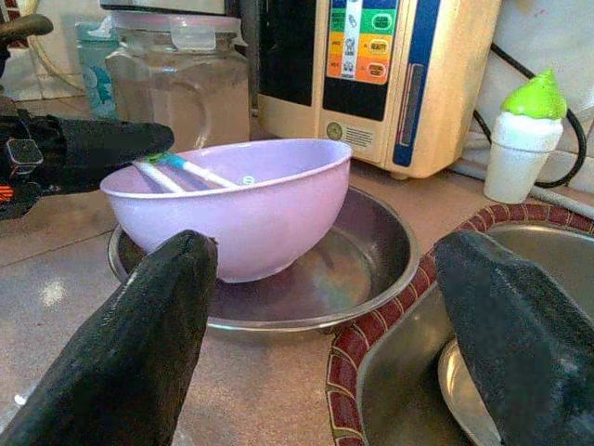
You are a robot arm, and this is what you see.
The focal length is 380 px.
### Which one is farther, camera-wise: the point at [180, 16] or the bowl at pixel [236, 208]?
The point at [180, 16].

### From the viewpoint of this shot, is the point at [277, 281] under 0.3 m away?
Yep.

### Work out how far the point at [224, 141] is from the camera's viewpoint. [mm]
About 381 mm.

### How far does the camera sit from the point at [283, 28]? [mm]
About 386 mm.

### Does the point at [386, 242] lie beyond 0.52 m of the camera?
Nope.

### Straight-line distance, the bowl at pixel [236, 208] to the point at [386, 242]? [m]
About 0.122 m.

